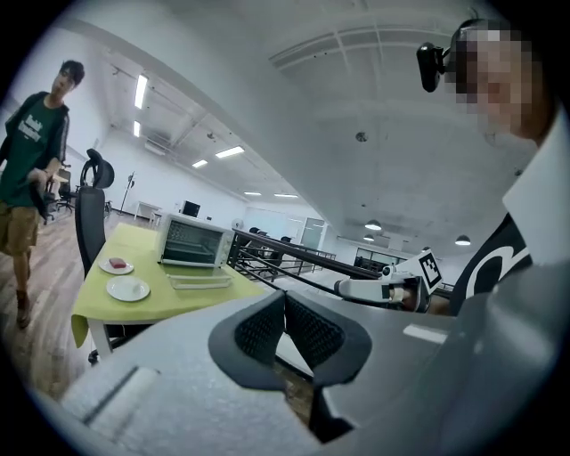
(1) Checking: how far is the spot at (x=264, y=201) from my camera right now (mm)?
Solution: Its depth is about 6749 millimeters.
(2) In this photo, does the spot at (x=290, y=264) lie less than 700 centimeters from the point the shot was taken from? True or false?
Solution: true
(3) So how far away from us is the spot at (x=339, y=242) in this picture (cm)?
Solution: It's about 701.1 centimeters away.
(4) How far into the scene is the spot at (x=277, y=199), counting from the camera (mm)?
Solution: About 6591 millimeters.
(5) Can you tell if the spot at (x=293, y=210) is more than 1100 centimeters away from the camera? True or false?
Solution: false
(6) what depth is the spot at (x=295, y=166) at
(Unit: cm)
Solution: The camera is 242.4 centimeters from the spot at (x=295, y=166).
